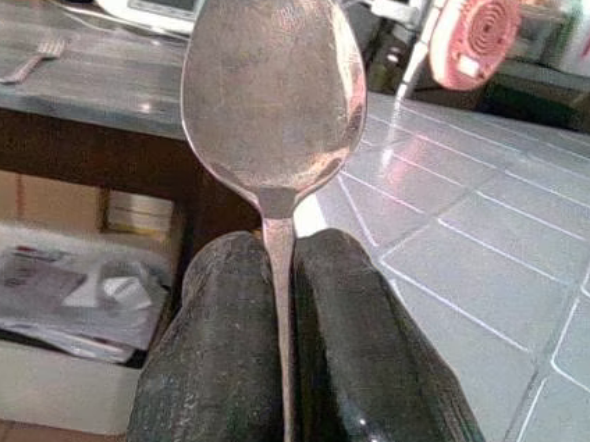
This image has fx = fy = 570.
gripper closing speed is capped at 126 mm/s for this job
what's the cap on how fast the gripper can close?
126 mm/s
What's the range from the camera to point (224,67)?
122 mm
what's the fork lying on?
the fork is lying on the grey countertop at the left.
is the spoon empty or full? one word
empty
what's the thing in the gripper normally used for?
eating, stirring or scooping food
